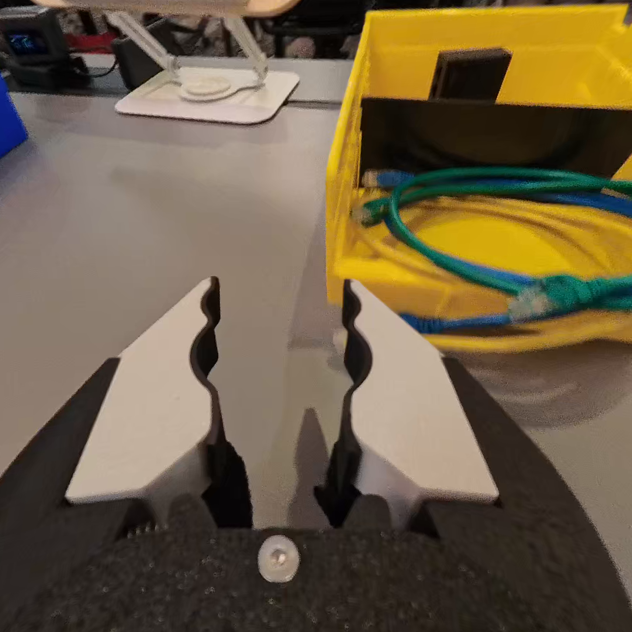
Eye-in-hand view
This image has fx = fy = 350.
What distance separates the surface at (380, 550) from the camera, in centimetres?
5.1
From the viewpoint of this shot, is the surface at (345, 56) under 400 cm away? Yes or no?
Yes.
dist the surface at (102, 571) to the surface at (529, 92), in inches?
18.2
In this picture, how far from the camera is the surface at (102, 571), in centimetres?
4.6
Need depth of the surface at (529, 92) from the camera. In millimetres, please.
359
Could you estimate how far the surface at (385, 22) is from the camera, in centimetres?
33.3
